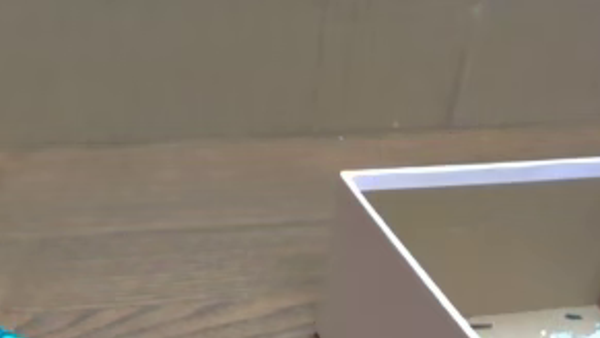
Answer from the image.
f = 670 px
> In this picture, how far from the camera is the surface at (x=328, y=1) in cm? Just the number.
60.7
> Would you say the surface at (x=161, y=293) sits under 54 cm away from the camera?
Yes
> How much distance separates the camera from the surface at (x=50, y=266) in cm? Just the number.
41.5
> depth check: the surface at (x=388, y=330) vs the surface at (x=262, y=54), which is farther
surface at (x=262, y=54)
